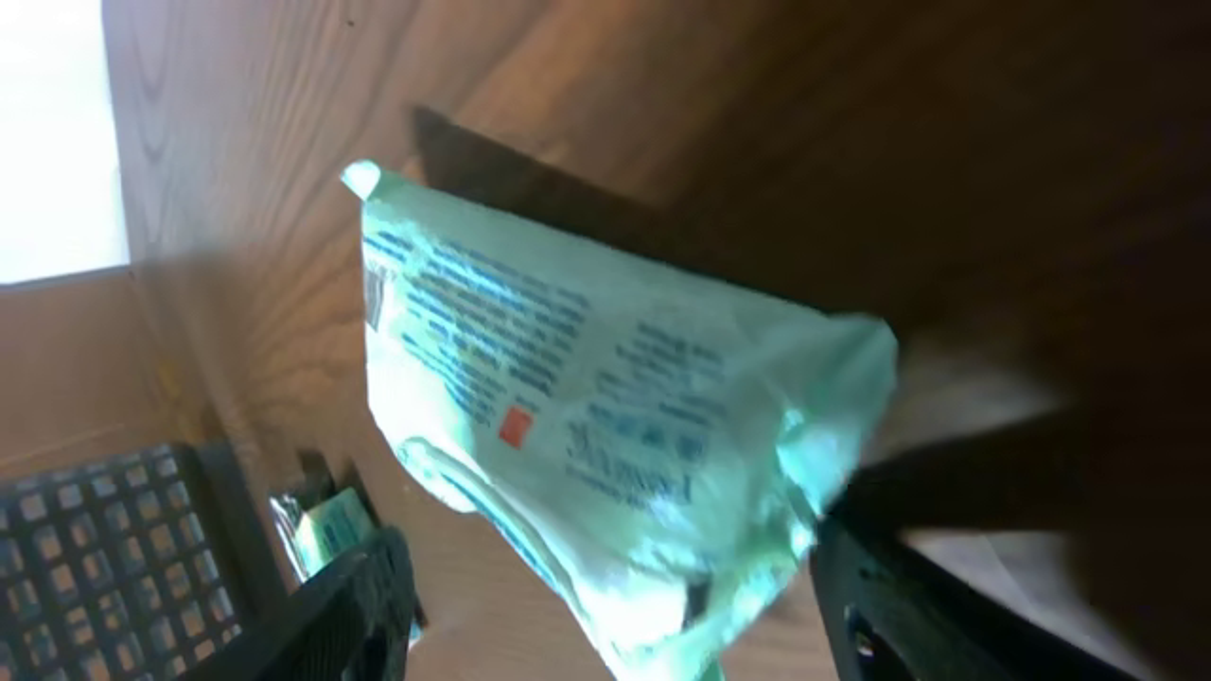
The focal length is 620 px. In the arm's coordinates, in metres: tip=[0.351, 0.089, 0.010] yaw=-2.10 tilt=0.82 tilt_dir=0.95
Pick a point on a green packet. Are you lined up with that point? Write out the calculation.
Green packet: pixel (606, 436)
Where the gripper would land, going straight down: (598, 562)
Error right in the picture ≈ 0.002 m
Error up in the picture ≈ 0.023 m
Picture right, in the arm's axes = (cos(yaw), sin(yaw)) = (cos(-2.10), sin(-2.10)) = (-0.505, -0.863)
Picture up, in the arm's axes = (-sin(yaw), cos(yaw)) = (0.863, -0.505)
Move = error right * picture right + error up * picture up = 0.002 * (-0.505, -0.863) + 0.023 * (0.863, -0.505) = (0.019, -0.013) m
Goal = tip + move = (0.351, 0.089) + (0.019, -0.013) = (0.370, 0.076) m
Length of the move = sqrt(0.019^2 + (-0.013)^2) = 0.023 m
Lined up (within 0.02 m)? 0.023 >= 0.02, so no
